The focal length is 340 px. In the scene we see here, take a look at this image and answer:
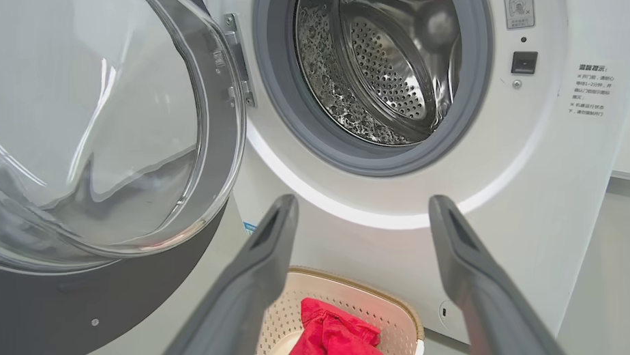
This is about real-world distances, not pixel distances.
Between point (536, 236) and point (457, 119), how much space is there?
0.158m

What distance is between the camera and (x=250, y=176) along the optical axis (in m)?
0.593

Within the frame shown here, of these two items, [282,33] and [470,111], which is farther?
[282,33]

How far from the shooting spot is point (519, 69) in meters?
0.300

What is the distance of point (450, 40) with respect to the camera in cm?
63.3

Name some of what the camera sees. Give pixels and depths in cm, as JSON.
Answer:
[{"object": "drum", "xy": [384, 52], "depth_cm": 73.0}]

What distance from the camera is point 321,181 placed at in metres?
0.529

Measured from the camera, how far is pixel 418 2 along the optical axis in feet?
2.090

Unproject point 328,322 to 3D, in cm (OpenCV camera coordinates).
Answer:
(1.7, 18.2, 42.1)

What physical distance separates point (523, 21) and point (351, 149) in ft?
0.897

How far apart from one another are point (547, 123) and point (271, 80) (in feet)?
1.158

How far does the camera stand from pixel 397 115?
0.785 metres

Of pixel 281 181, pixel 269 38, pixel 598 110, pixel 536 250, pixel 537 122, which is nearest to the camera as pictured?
pixel 598 110

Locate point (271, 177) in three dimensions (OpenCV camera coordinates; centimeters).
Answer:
(-7.1, 0.0, 56.2)

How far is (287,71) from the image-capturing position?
50.8 centimetres

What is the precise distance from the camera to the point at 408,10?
65.7 centimetres

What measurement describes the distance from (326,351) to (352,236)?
17.0cm
